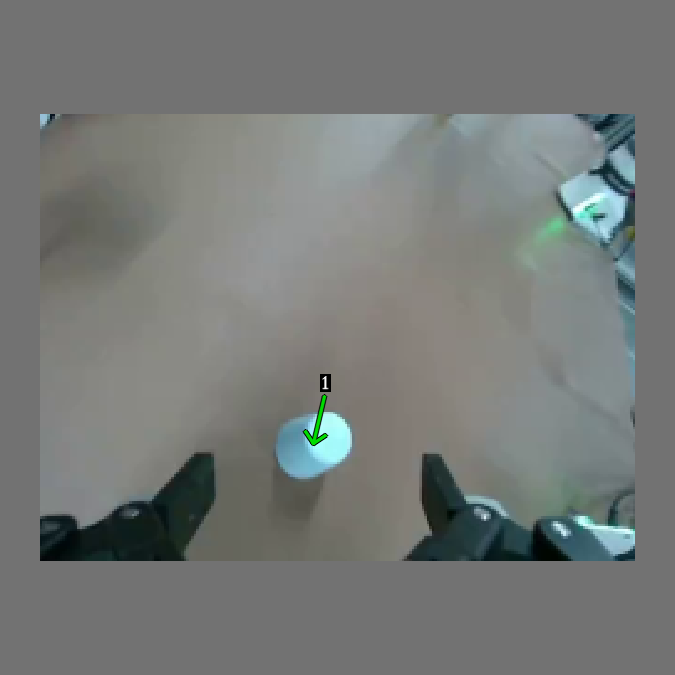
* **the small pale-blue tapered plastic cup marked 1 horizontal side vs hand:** left
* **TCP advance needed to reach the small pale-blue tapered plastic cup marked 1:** 22 centimeters
